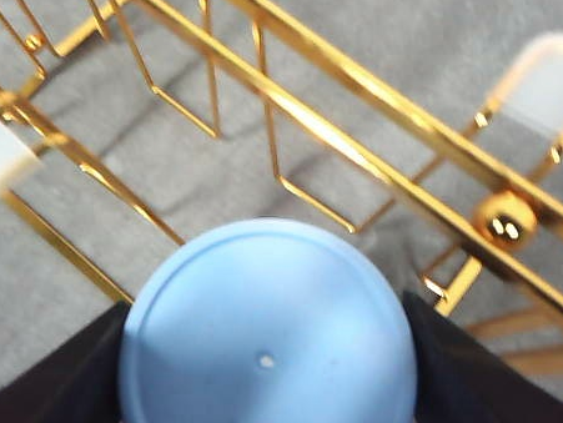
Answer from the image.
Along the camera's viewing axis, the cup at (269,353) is 0.109m out.
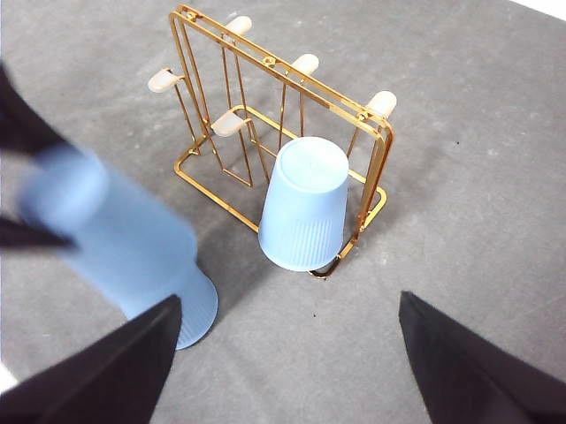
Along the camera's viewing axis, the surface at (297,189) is 0.293m out.
